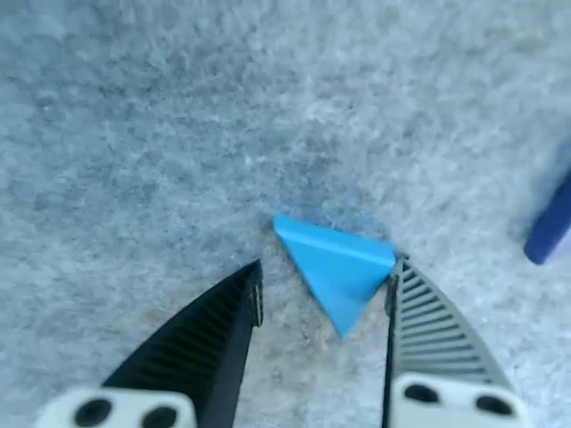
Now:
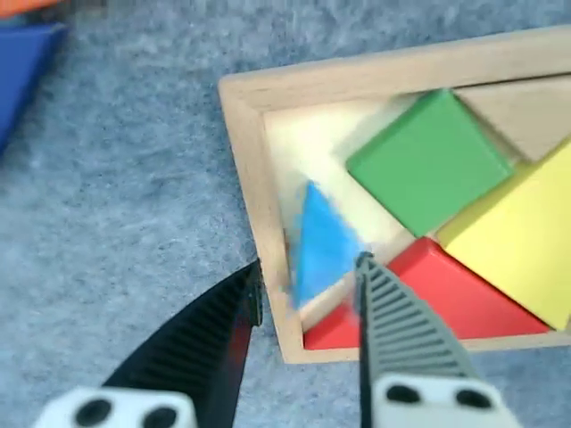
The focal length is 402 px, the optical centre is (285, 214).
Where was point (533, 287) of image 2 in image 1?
out of view
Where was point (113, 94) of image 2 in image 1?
out of view
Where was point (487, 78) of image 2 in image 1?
out of view
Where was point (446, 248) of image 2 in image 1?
out of view
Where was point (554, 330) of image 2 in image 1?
out of view
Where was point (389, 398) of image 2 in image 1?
on the gripper
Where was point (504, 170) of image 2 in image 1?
out of view
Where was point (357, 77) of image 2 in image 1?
out of view
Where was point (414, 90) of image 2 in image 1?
out of view
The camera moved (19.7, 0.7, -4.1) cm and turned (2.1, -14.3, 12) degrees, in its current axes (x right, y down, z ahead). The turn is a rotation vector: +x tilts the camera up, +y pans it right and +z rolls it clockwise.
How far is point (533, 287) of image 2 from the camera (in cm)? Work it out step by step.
Match in image 1: out of view, so can't triangulate
Estimated depth ≈ 14.1 cm
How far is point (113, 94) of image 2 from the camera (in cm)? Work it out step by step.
Match in image 1: out of view, so can't triangulate
Estimated depth ≈ 12.0 cm
